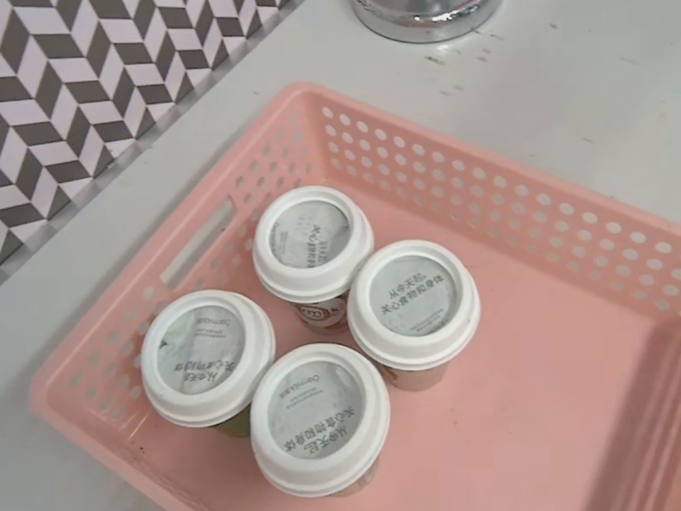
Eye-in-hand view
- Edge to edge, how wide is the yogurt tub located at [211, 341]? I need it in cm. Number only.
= 6.9
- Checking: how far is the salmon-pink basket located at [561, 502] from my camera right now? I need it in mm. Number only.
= 332
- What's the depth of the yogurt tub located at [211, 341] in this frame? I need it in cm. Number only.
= 32.1
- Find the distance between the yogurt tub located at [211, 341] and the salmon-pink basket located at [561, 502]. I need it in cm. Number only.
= 21.5
